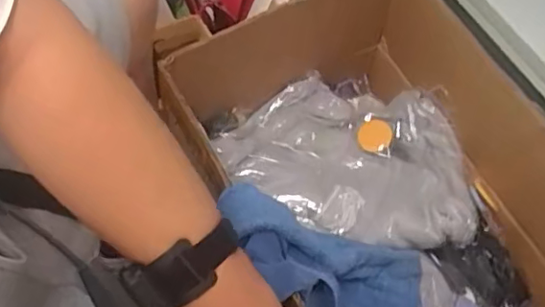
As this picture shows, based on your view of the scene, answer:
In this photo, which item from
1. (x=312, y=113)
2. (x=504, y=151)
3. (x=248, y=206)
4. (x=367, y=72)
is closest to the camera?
(x=248, y=206)

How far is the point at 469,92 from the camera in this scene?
33.64 inches

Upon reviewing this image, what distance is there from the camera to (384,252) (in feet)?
2.45

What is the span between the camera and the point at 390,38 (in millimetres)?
1004

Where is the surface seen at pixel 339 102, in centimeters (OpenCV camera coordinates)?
(11.0, -8.4, 93.9)

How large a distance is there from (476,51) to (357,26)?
258mm

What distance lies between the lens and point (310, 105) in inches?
36.75

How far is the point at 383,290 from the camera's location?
0.76 m

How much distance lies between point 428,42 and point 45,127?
75.2cm

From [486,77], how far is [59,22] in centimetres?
63.1

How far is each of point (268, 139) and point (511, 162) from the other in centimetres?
35.9

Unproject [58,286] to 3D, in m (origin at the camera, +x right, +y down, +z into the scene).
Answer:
(-0.186, 0.115, 0.496)

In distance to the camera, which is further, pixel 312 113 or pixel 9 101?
pixel 312 113

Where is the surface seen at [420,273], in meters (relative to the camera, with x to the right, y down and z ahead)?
(0.207, 0.168, 0.797)

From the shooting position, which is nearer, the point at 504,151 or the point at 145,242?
the point at 145,242

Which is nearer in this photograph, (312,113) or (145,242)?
(145,242)

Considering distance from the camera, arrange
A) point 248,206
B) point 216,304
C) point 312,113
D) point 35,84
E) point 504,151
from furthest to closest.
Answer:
point 312,113 → point 504,151 → point 248,206 → point 216,304 → point 35,84

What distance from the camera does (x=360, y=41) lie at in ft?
3.39

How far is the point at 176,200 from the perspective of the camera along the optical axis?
1.159ft

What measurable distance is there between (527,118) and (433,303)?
11.50 inches

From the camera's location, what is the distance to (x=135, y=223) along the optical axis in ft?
1.14

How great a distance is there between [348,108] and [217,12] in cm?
33.7

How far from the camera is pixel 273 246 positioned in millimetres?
597
